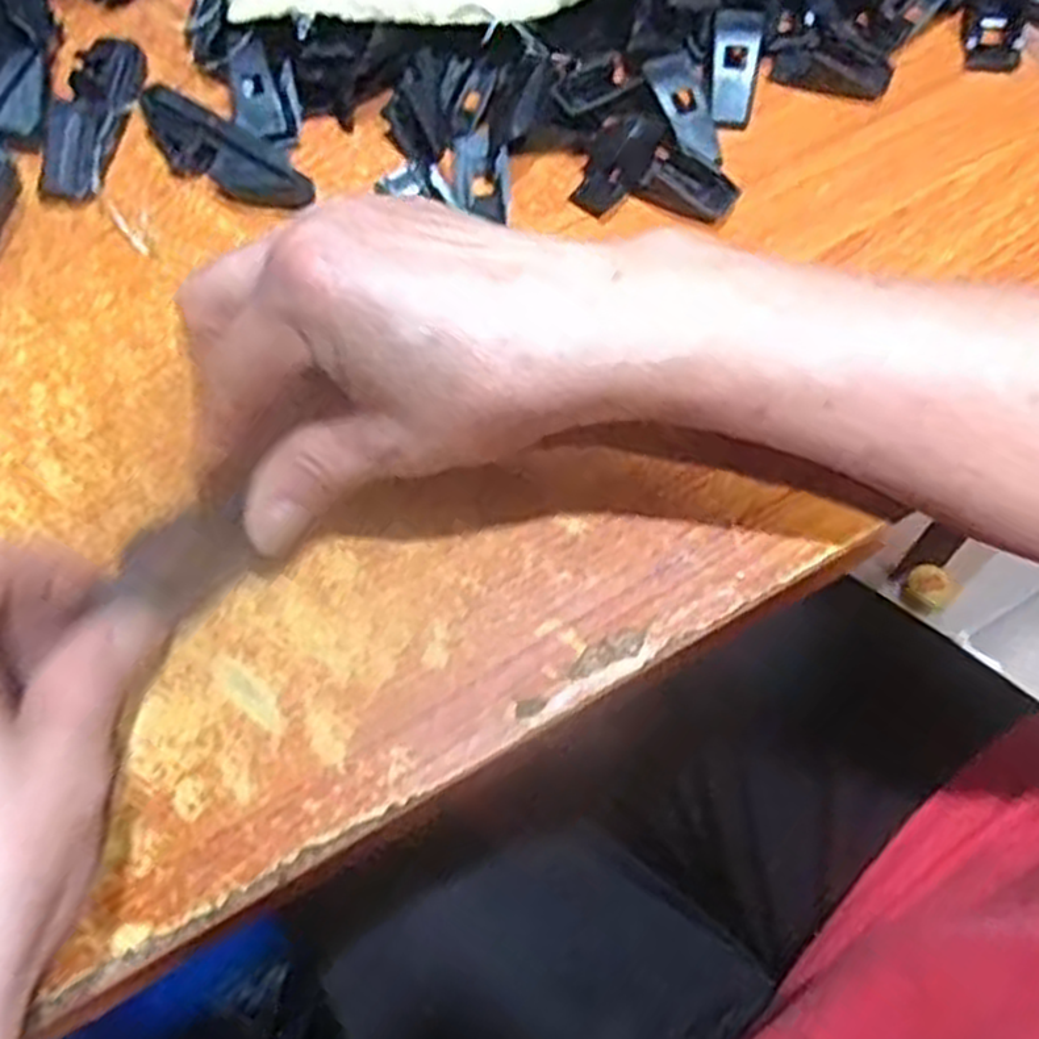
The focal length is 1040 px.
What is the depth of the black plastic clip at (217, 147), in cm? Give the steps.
Opposite edges: (139, 104), (313, 200)
Actual size ≈ 7.0 cm
Size in pixels = √((313 - 139)² + (200 - 104)²) = 199 px
Distance = focal length × actual size / size in pixels = 1040 × 7.0 / 199 = 36.6 cm
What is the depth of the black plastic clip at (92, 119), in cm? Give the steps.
Opposite edges: (120, 39), (53, 198)
Actual size ≈ 6.3 cm
Size in pixels = √((120 - 53)² + (198 - 39)²) = 173 px
Distance = focal length × actual size / size in pixels = 1040 × 6.3 / 173 = 37.9 cm
